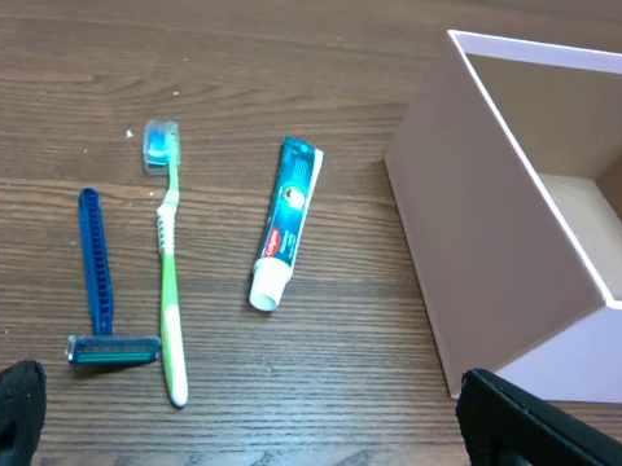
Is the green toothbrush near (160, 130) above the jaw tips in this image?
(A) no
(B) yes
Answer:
B
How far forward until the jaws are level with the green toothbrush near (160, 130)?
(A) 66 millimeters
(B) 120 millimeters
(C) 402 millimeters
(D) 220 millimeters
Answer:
D
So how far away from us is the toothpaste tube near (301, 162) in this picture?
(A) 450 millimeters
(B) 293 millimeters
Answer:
B
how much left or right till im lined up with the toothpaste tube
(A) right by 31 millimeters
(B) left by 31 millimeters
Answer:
A
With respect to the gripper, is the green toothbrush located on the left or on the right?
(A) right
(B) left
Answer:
B
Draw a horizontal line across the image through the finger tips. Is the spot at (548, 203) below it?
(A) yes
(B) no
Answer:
B
